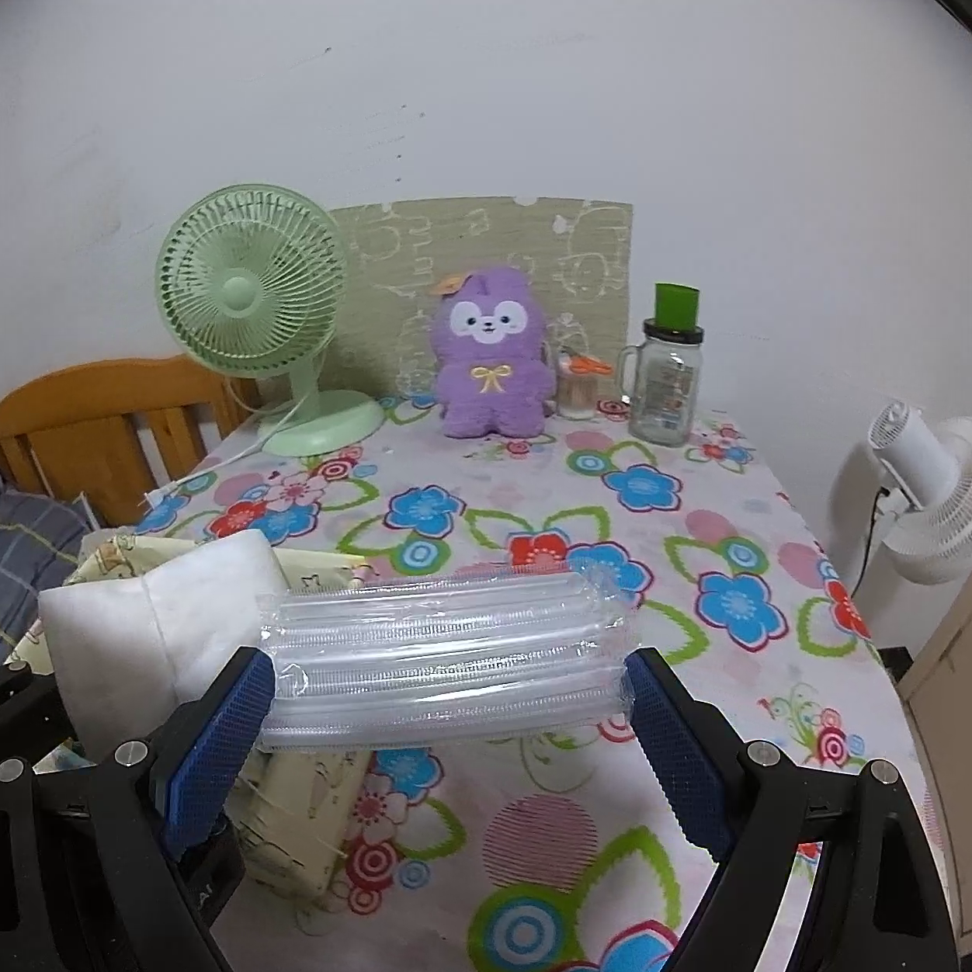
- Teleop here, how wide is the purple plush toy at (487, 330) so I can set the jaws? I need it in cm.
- Around 12.2cm, I'd say.
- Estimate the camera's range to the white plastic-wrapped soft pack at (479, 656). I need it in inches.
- About 4.6in.
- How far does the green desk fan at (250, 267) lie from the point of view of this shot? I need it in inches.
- Roughly 15.2in from the viewpoint.
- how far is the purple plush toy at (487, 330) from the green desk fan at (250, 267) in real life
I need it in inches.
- approx 10.8in
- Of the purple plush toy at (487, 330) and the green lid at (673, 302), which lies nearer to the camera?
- It looks like the green lid is nearer.
